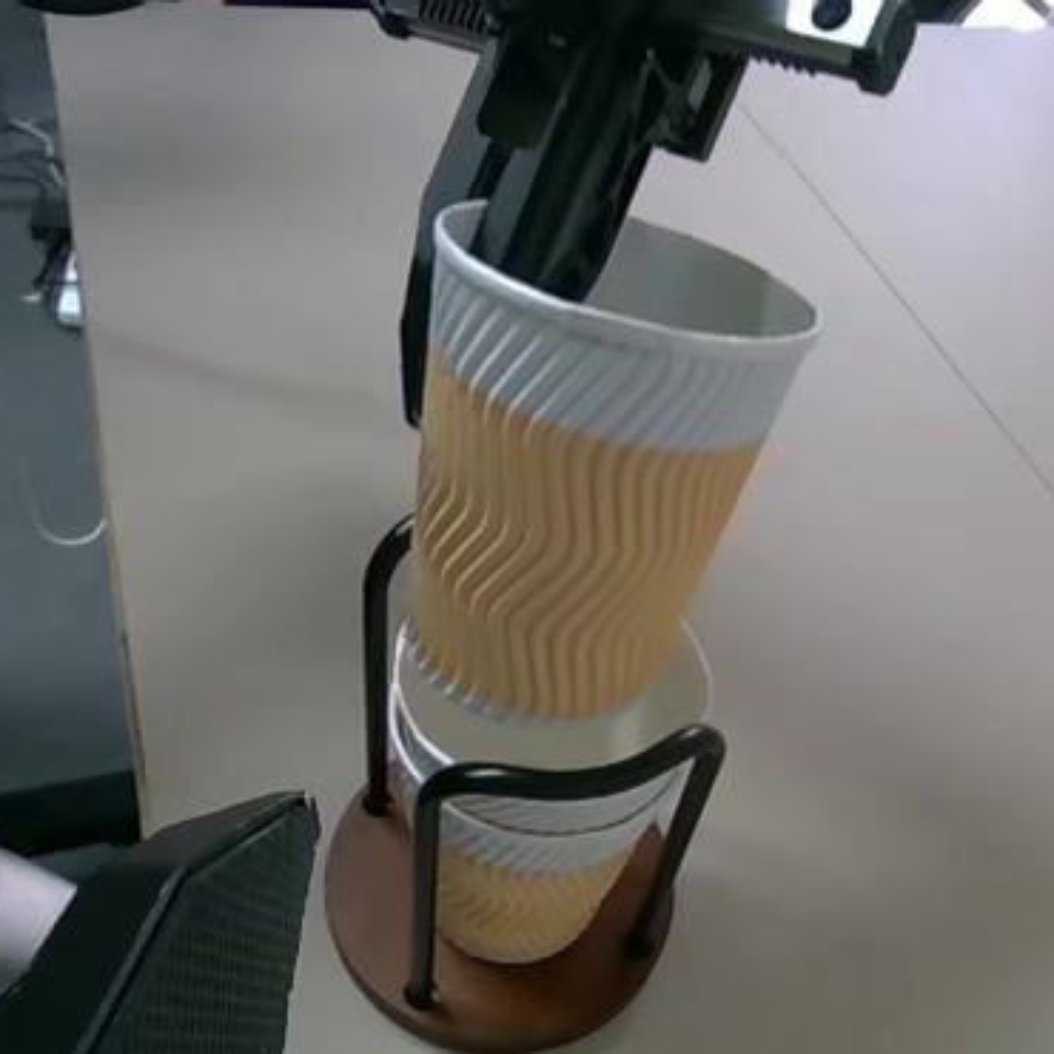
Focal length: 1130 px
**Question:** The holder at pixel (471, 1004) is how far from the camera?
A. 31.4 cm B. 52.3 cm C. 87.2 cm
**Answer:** A

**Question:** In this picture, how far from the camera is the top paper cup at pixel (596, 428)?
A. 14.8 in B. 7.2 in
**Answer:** B

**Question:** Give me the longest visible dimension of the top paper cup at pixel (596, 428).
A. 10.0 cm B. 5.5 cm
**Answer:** A

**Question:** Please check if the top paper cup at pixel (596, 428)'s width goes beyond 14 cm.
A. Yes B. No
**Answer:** B

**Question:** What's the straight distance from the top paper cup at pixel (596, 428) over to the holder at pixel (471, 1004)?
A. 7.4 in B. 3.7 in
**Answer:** A

